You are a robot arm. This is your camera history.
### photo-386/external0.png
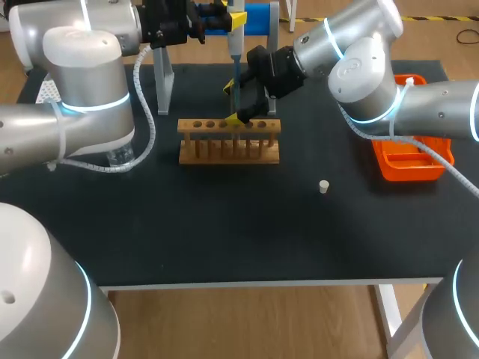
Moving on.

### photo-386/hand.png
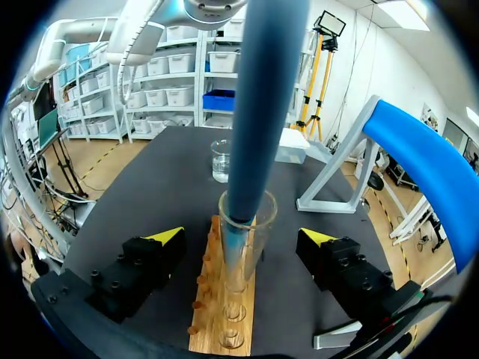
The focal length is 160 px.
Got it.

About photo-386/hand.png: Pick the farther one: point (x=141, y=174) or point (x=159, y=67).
point (x=159, y=67)
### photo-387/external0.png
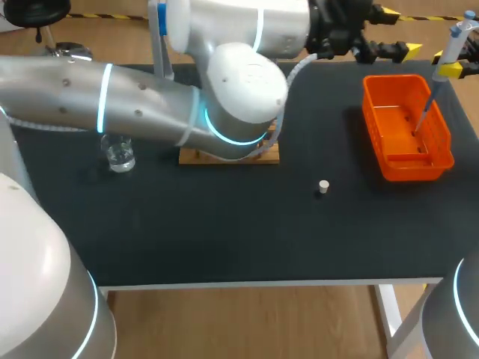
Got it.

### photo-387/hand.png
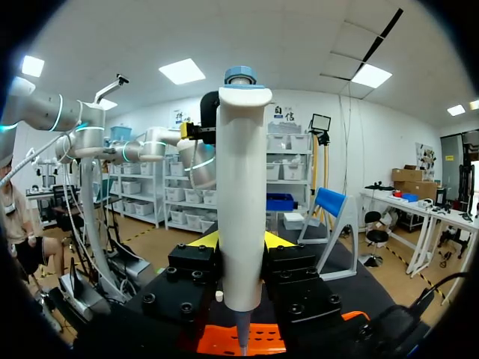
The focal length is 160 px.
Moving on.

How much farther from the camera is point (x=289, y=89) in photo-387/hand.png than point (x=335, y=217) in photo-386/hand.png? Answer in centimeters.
229.2
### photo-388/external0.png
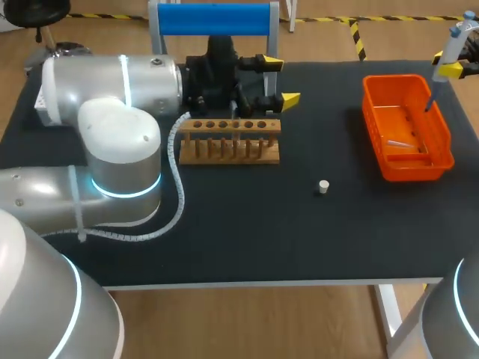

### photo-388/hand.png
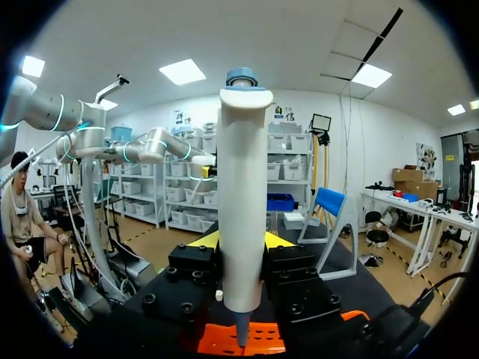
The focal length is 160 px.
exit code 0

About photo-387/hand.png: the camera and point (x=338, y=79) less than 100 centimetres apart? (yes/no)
No
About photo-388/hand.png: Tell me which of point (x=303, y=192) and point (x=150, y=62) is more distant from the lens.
point (x=303, y=192)
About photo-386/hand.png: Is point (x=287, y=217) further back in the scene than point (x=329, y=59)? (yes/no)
No
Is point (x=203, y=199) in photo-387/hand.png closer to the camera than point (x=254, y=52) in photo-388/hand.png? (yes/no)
No
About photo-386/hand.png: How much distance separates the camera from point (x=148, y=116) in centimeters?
187.6
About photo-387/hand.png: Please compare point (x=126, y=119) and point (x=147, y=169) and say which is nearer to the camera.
point (x=147, y=169)
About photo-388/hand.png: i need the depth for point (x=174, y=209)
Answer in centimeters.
282.0
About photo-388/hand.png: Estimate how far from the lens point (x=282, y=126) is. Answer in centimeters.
263.6
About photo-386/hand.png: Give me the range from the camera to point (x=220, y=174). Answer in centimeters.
36.0
